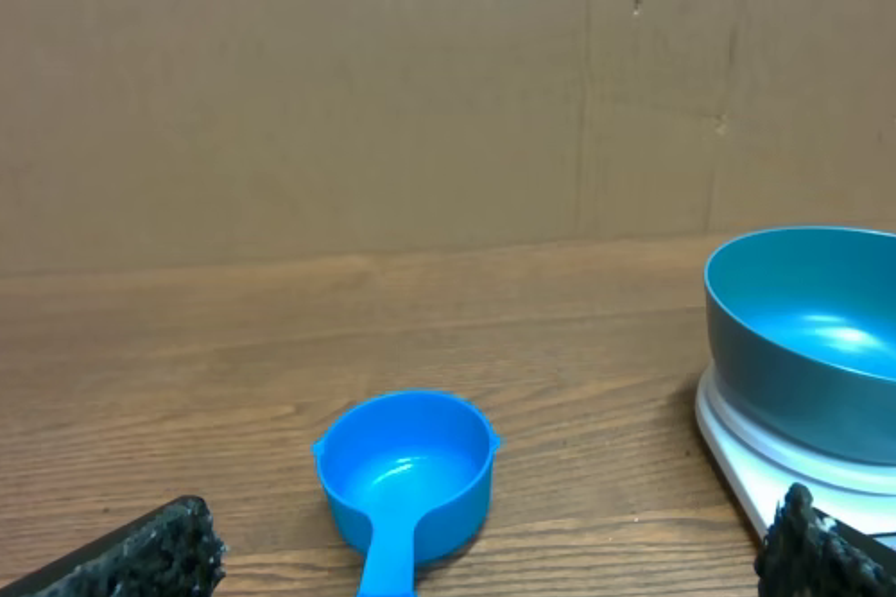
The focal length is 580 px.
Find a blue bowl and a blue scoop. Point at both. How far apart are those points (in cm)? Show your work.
Blue bowl: at (891, 348), depth ≈ 35.5 cm
Blue scoop: at (405, 450), depth ≈ 33.1 cm
Offset in the image plane ≈ 30.0 cm
Depth offset = 35.5 - 33.1 = 2.4 cm
Total distance = √(offset in the image plane² + depth offset²) = √(30.0² + 2.4²) = 30.1 cm
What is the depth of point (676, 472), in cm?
33.4
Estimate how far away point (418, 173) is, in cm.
58.4
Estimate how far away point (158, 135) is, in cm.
54.0
